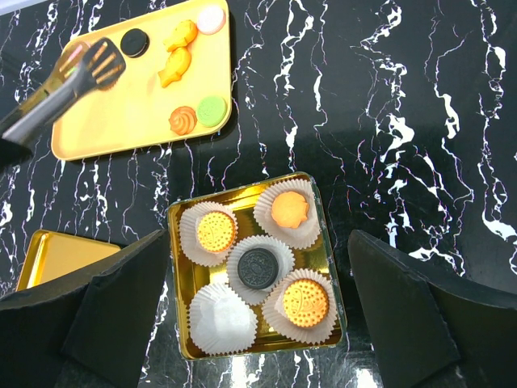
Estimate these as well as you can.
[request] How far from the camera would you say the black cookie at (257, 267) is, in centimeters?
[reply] The black cookie at (257, 267) sits about 35.3cm away.
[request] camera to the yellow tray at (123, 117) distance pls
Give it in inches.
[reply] It's roughly 18.8in from the lens.
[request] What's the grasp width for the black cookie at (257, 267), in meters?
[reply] Around 0.046m, I'd say.
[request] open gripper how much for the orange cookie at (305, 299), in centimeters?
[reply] Around 4.7cm across.
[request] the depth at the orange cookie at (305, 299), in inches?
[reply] About 13.1in from the camera.
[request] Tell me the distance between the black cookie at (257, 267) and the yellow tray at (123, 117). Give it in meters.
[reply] It comes to 0.311m.
